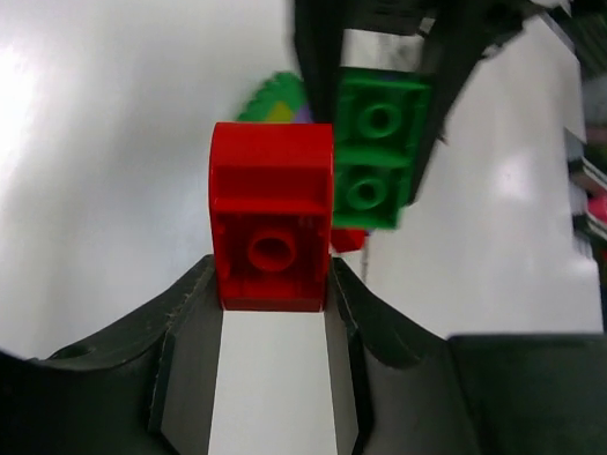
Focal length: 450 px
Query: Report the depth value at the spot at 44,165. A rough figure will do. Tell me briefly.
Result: Estimated at 28 centimetres.
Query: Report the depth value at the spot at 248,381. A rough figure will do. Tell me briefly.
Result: Estimated at 35 centimetres.
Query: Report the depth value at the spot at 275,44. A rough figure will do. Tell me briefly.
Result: Estimated at 42 centimetres.
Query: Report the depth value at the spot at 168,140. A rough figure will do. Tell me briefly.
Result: Estimated at 34 centimetres.
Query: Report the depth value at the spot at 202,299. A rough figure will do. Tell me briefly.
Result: Estimated at 11 centimetres.
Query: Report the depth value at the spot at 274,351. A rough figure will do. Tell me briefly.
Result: Estimated at 37 centimetres.
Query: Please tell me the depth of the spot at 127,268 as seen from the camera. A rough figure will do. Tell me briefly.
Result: About 30 centimetres from the camera.
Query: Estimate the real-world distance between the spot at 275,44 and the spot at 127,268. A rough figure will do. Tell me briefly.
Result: Close to 25 centimetres.
